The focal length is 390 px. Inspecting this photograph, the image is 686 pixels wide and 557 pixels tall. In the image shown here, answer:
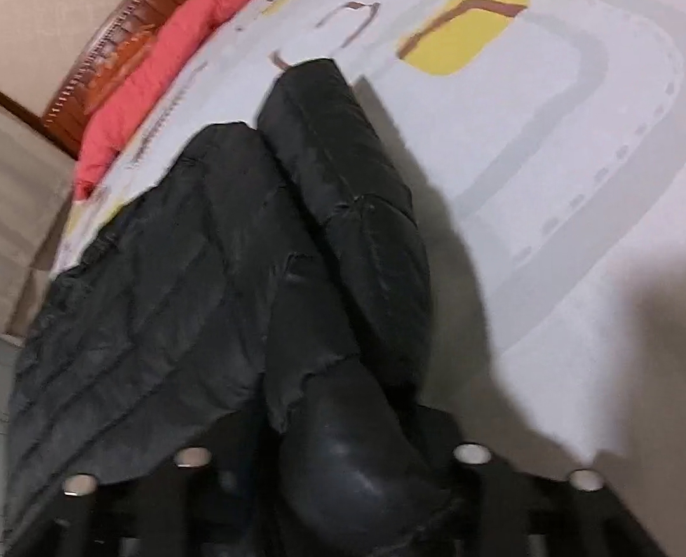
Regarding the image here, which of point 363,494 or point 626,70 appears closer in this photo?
point 363,494

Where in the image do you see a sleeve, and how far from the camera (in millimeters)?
[335, 139], 147 millimeters

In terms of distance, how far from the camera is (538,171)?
11.0 centimetres

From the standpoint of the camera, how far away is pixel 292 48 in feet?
1.06

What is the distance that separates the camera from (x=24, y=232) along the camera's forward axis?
1.51 m

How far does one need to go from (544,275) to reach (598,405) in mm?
38

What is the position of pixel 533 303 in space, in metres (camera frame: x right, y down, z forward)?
(0.051, 0.006, 0.095)

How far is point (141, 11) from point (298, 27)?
1.46m

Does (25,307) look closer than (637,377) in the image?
No

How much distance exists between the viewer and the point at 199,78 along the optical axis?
2.088ft

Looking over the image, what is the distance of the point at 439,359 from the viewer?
106mm

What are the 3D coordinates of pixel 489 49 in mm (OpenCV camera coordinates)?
(68, -106, 148)

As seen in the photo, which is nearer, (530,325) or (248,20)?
(530,325)

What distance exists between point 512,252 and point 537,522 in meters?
0.07

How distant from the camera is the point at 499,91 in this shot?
0.439 feet

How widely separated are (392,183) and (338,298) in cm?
4.7

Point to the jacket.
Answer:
[227,304]

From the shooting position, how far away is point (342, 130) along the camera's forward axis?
0.15 meters

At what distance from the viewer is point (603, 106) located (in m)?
0.10
